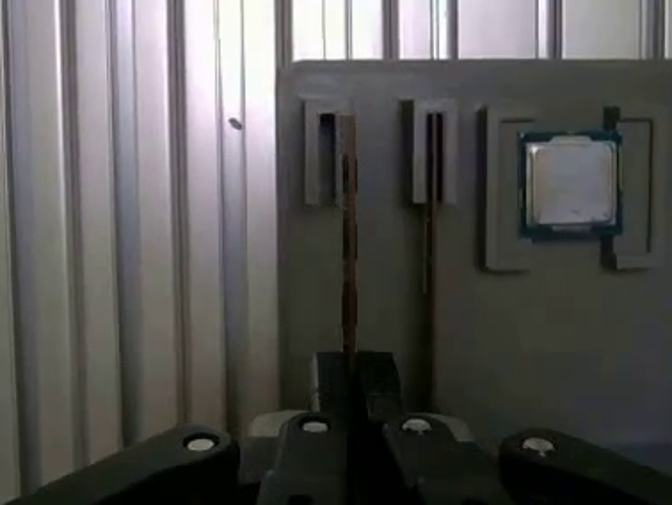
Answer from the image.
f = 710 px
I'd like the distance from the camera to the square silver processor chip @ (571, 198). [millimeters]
Roughly 246 millimeters
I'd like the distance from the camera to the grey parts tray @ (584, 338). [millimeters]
Roughly 260 millimeters
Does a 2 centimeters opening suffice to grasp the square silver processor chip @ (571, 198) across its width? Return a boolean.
False
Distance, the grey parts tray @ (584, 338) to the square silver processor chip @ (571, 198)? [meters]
Roughly 0.056 meters
